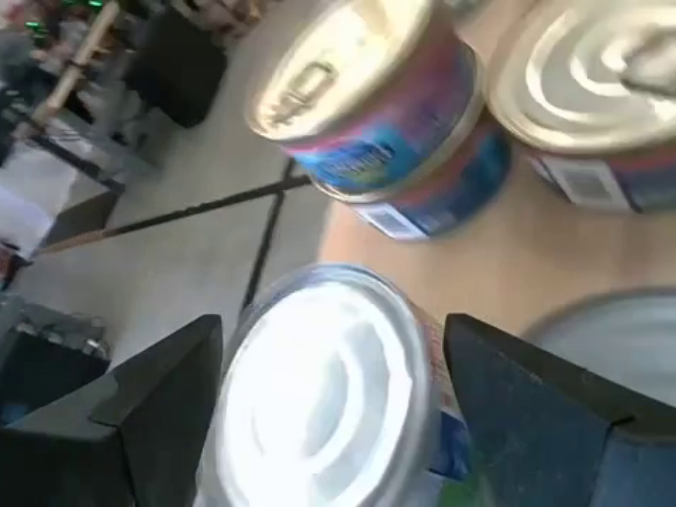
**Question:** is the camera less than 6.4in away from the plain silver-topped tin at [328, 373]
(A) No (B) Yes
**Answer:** B

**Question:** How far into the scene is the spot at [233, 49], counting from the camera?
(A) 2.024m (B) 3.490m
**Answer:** B

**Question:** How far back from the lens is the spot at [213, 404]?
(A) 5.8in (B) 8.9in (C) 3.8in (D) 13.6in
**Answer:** C

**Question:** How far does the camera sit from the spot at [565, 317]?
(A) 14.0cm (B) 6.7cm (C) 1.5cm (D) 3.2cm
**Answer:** A

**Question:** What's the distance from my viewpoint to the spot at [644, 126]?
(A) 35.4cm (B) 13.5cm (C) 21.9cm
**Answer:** B

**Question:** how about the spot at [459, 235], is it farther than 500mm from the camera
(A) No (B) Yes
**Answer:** A

